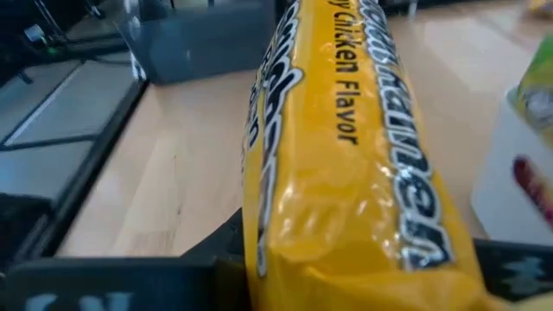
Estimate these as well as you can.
Estimate, in the real 3D scene, the distance from the spot at (x=217, y=102) to the spot at (x=311, y=123).
28.8 centimeters
What distance is the spot at (x=406, y=115) from the camera at?
6.8 centimeters
Please report the distance between the lens and the spot at (x=217, y=102).
33.8 centimeters
I'd like the distance from the camera to the spot at (x=311, y=123).
6.7 centimeters
How far is the spot at (x=534, y=140) from the spot at (x=184, y=31)?
34.3 centimeters
Which one is less deep in the scene, the spot at (x=156, y=170) or the spot at (x=184, y=31)?
The spot at (x=156, y=170)
Does the spot at (x=534, y=140) lie farther from the camera than the spot at (x=467, y=98)? (Y/N)
N
how far away is the spot at (x=467, y=98) from the spot at (x=406, y=115)
26.7 centimeters
